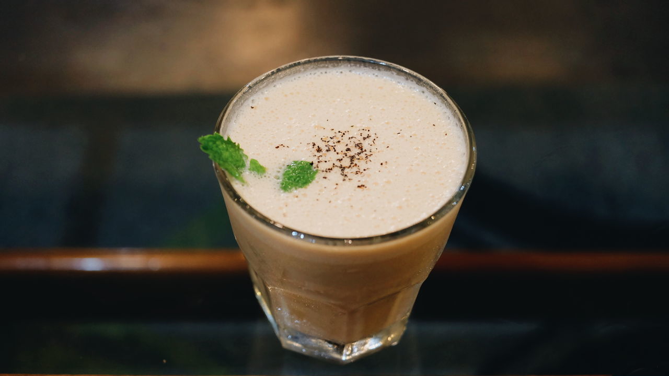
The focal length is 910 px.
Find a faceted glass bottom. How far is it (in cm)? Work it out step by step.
Position in the image: (330, 347)
Edge pixels: (274, 332), (396, 344)
Apparent size = sqrt((396 - 274)**2 + (344 - 332)**2) = 123 px
Actual size ~ 5.1 cm
Depth = focal length * actual size / apparent size = 910 * 5.1 / 123 = 37.7 cm
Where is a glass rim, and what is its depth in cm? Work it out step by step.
Position in the image: (355, 240)
Edge pixels: (214, 164), (475, 157)
Apparent size = sqrt((475 - 214)**2 + (164 - 157)**2) = 261 px
Actual size ~ 8.8 cm
Depth = focal length * actual size / apparent size = 910 * 8.8 / 261 = 30.7 cm
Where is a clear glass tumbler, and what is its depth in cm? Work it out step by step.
Position in the image: (339, 270)
Edge pixels: (337, 361), (345, 56)
Apparent size = sqrt((345 - 337)**2 + (361 - 56)**2) = 305 px
Actual size ~ 10.9 cm
Depth = focal length * actual size / apparent size = 910 * 10.9 / 305 = 32.5 cm
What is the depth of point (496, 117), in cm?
48.8
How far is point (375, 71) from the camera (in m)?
0.36
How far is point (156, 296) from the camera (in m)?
0.39
